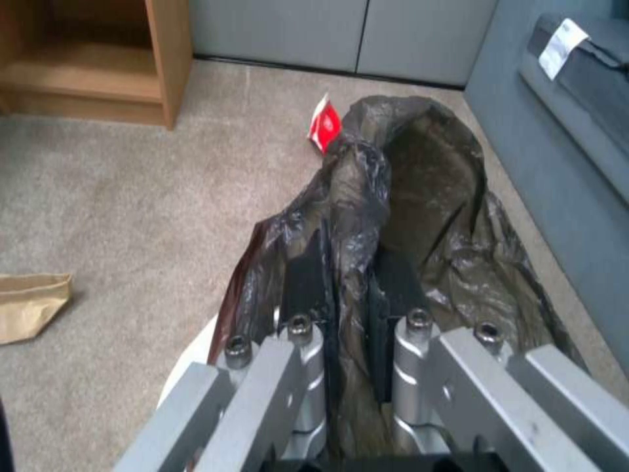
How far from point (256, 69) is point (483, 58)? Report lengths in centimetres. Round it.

The distance is about 77 cm.

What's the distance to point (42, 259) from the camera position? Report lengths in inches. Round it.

Roughly 24 in.

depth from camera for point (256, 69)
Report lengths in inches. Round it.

About 44 in from the camera.

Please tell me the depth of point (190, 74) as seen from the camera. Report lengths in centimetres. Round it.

106 cm from the camera.

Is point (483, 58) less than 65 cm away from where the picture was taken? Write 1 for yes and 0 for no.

0

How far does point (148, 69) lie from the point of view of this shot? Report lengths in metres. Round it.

Its depth is about 0.92 m.

